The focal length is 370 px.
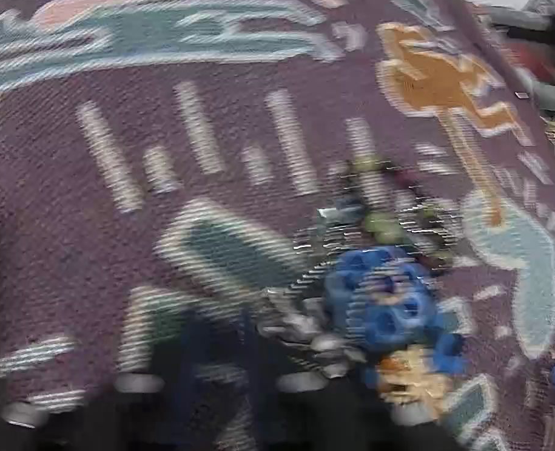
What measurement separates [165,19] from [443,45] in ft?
0.838

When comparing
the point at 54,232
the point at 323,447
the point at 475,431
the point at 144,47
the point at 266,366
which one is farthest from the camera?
the point at 144,47

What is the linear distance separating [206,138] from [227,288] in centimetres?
6.9

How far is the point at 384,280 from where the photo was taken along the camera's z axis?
13.9cm

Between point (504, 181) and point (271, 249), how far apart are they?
0.646 ft

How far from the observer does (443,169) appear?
21.4 cm

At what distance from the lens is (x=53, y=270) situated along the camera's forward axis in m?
0.117

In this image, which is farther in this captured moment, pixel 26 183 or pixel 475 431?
pixel 475 431

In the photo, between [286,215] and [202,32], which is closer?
[286,215]

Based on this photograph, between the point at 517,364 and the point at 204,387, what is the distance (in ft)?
0.580

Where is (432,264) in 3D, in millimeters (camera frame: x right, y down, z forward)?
(78, 20, 175)

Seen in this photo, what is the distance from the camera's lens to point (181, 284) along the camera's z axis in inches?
5.20

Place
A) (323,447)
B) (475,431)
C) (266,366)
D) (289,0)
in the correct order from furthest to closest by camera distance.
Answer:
(289,0)
(475,431)
(266,366)
(323,447)

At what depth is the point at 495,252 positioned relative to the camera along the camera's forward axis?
0.202 metres

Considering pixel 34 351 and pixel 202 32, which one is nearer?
pixel 34 351

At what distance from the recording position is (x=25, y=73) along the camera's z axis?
145mm

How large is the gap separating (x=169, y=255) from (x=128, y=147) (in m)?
0.052

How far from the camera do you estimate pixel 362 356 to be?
131 mm

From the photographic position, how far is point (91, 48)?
0.541ft

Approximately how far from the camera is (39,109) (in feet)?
0.460

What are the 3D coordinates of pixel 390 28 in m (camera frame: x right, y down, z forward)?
(0.102, -0.163, 0.275)

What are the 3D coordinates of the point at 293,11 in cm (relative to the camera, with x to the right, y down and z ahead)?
(1.6, -15.3, 23.7)

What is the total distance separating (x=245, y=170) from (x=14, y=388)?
12.9 centimetres
